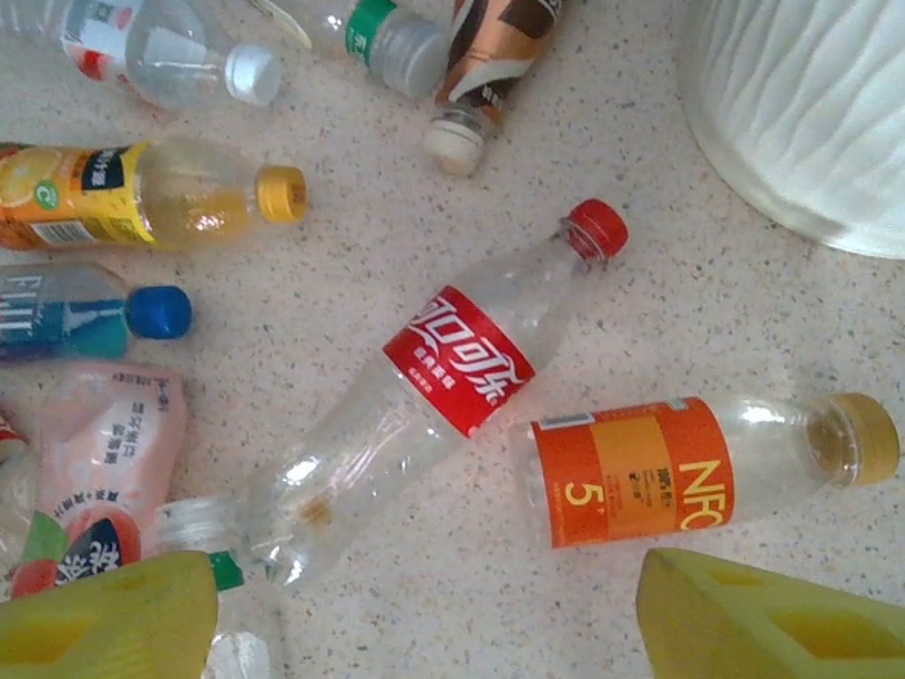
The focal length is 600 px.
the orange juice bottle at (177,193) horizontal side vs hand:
Left.
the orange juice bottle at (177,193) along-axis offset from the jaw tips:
27 centimetres.
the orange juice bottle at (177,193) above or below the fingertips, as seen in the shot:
Above.
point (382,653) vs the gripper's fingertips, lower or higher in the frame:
Lower.
